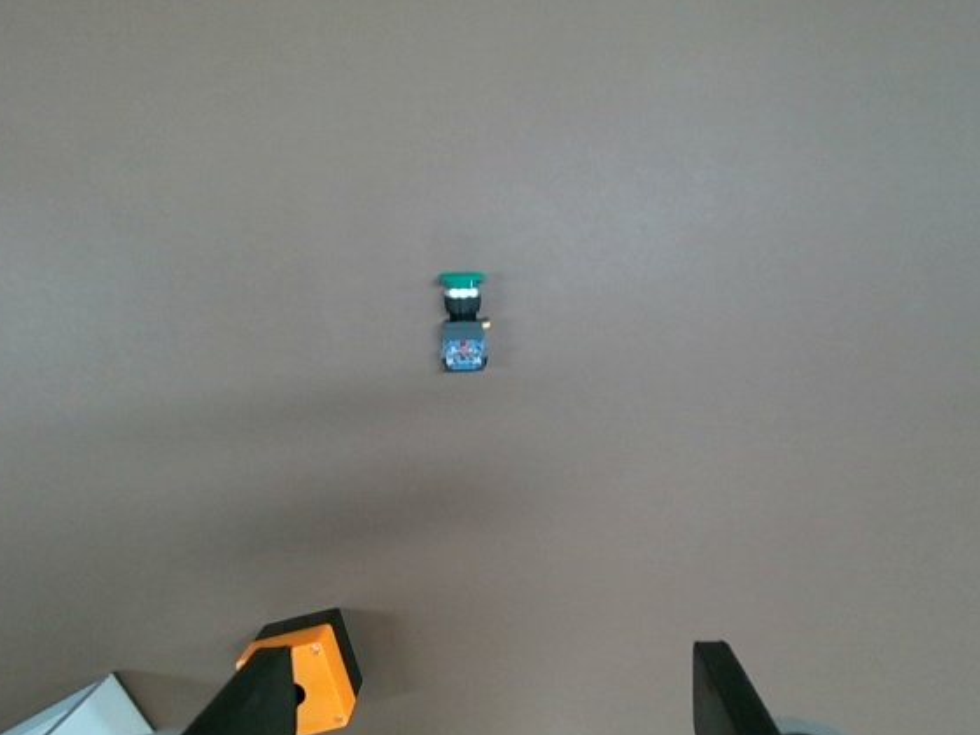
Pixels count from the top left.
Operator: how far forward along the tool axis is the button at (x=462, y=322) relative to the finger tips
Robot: About 38.8 cm
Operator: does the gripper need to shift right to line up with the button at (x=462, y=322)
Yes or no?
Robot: No
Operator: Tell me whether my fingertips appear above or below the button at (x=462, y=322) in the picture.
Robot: Below
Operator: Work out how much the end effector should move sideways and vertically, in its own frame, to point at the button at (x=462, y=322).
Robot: 4.6 cm left / 8.4 cm up
